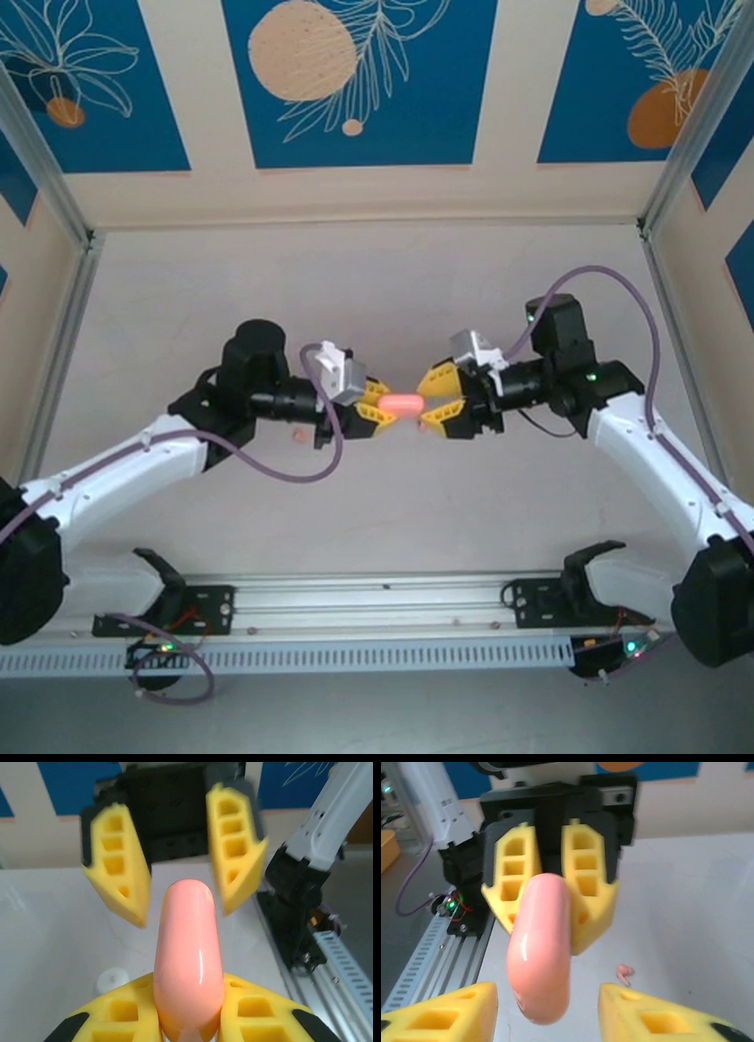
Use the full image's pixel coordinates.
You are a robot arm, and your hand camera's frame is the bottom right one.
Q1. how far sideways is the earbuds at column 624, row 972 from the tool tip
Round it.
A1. 11 cm right

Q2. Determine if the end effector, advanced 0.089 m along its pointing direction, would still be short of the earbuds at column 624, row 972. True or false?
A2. true

